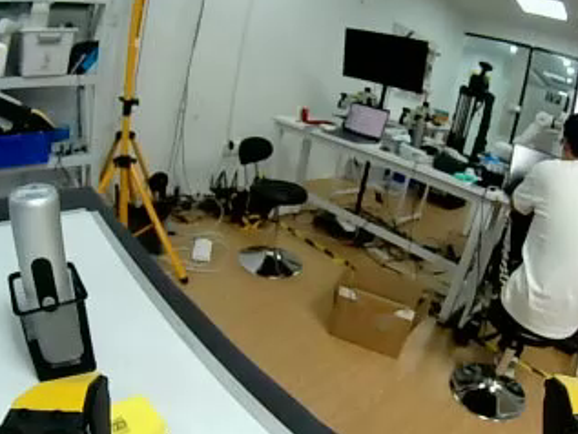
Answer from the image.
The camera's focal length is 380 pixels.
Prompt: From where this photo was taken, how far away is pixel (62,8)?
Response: approx. 5.4 feet

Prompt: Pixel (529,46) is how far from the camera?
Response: approx. 14.4 feet

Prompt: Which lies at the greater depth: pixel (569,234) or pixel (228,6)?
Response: pixel (228,6)

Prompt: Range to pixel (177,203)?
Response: approx. 9.0 feet

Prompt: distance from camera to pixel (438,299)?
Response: approx. 6.9 feet

